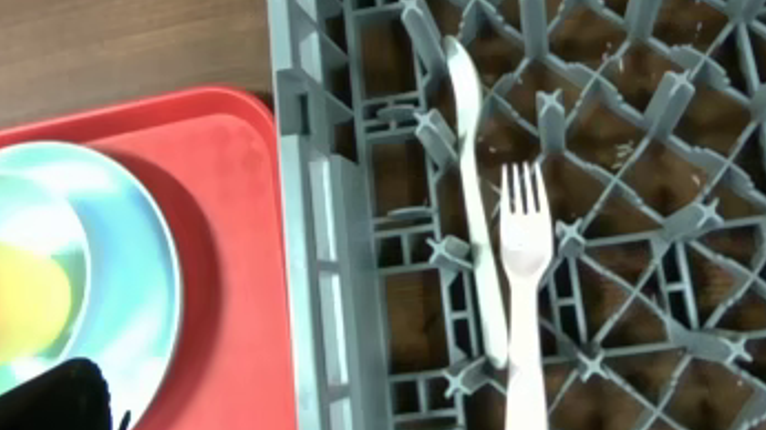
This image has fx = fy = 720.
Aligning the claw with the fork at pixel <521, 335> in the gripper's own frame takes 3.0cm right and 14.6cm down.
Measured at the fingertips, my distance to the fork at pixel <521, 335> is 23.7cm.
